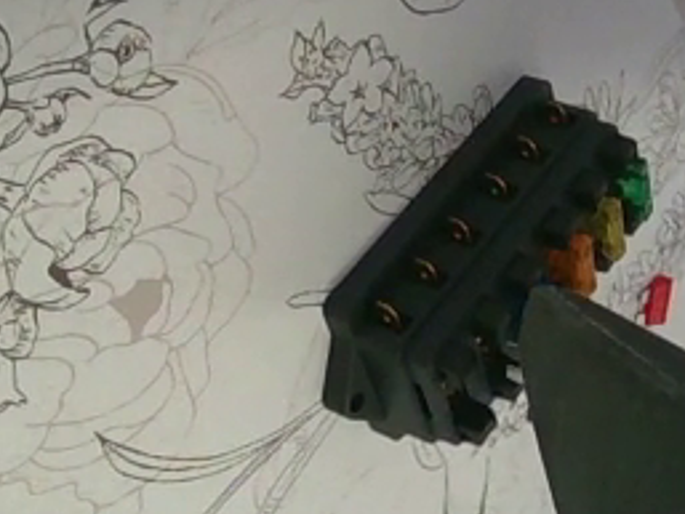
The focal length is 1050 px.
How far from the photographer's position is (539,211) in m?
0.267

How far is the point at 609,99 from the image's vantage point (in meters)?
0.338

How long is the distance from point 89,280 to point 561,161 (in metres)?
0.137

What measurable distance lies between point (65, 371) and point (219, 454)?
0.180 ft

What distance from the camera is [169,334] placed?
0.703 ft

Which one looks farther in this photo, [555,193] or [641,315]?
[641,315]

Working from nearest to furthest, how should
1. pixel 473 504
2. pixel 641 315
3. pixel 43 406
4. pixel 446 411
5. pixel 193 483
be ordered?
1. pixel 43 406
2. pixel 193 483
3. pixel 446 411
4. pixel 473 504
5. pixel 641 315

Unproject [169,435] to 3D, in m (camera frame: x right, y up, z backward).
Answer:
(-0.037, -0.038, -0.224)

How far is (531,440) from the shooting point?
0.367 meters

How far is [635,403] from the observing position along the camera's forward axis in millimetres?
114

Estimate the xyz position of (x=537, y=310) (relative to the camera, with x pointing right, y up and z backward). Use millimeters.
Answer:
(27, -7, -150)

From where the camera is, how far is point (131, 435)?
21.4 cm

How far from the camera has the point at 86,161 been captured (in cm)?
18.4

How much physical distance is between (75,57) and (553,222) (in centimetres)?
13.8

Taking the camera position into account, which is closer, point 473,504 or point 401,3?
point 401,3

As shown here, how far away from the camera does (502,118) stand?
0.922 ft

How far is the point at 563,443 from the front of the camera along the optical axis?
139mm

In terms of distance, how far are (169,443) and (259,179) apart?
6.0 cm

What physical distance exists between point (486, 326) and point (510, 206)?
0.034 m

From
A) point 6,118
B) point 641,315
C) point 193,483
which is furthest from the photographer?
point 641,315

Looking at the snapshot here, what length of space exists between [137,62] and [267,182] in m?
0.048

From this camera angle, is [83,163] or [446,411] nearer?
[83,163]

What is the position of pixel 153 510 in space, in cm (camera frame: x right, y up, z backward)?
(-4.1, -5.4, -22.6)
